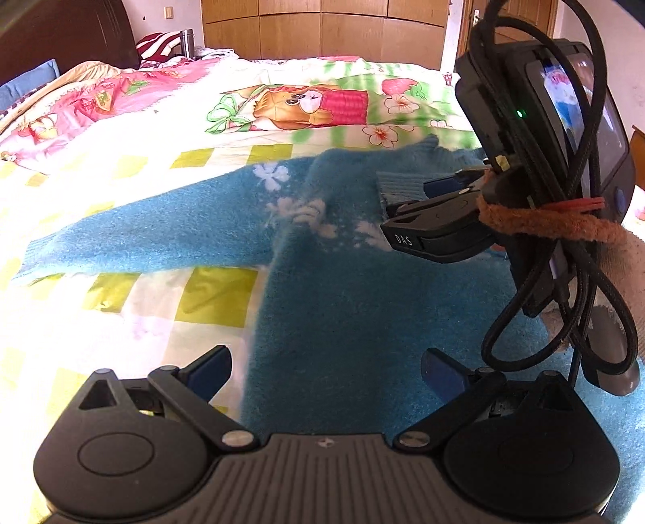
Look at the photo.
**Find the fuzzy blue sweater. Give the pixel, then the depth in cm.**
(343, 306), 18.3cm

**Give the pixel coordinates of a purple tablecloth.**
I don't see any purple tablecloth in this image.

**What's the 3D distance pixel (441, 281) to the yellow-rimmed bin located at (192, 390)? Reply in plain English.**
I can't see the yellow-rimmed bin here.

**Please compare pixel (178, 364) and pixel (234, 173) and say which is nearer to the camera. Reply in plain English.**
I'd say pixel (178, 364).

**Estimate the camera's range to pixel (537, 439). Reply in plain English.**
Around 5.0cm.

